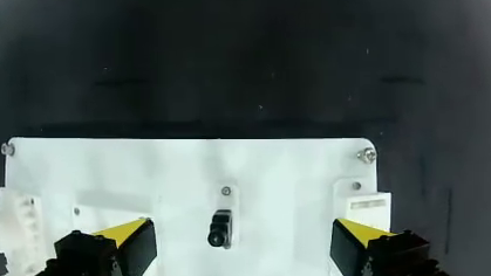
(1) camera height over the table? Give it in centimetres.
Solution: 14.6 centimetres
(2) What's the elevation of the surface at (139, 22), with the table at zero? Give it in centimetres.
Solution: 0.0 centimetres
